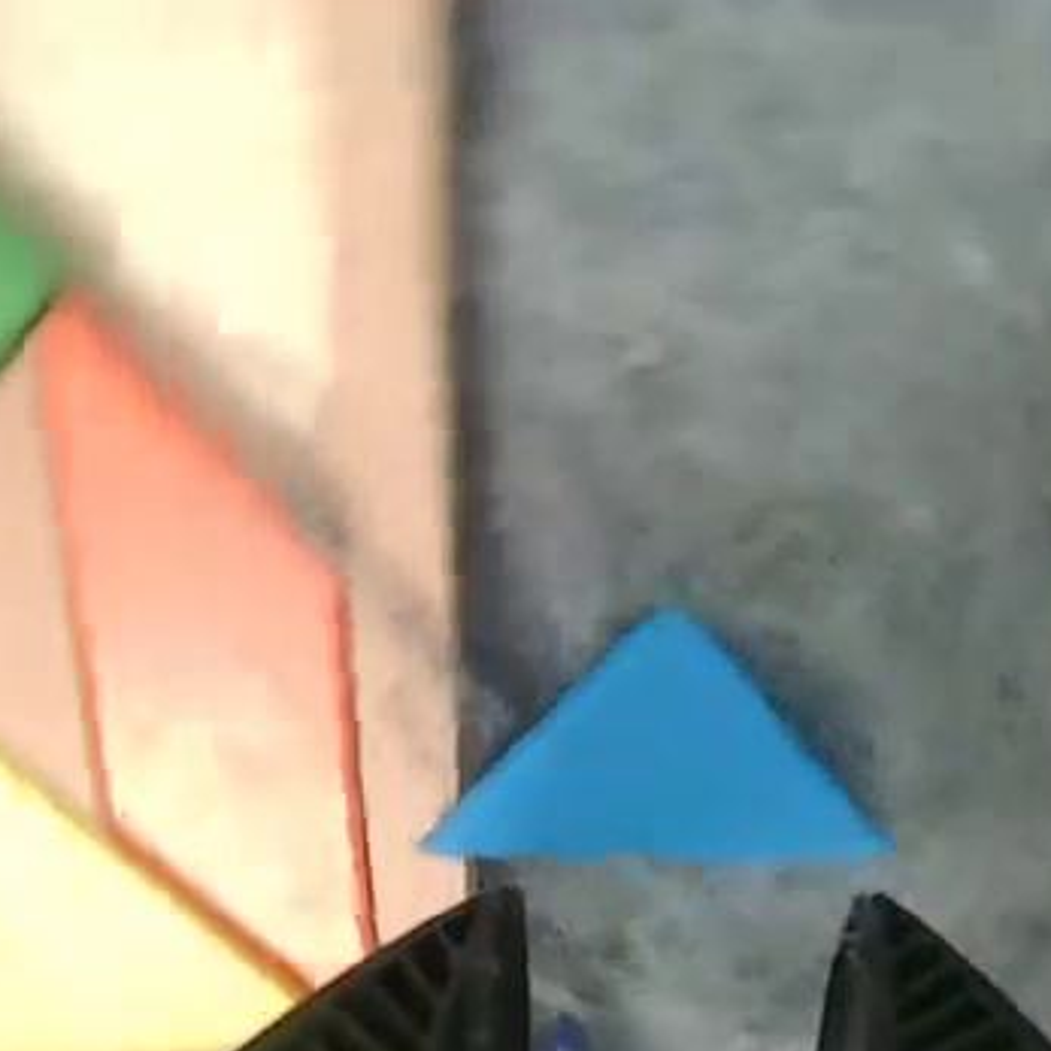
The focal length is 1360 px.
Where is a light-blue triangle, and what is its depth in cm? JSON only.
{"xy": [661, 758], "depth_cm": 13.8}
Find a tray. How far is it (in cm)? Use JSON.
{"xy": [389, 358], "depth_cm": 12.9}
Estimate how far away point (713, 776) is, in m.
0.138
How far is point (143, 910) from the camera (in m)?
0.142
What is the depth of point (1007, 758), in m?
0.144
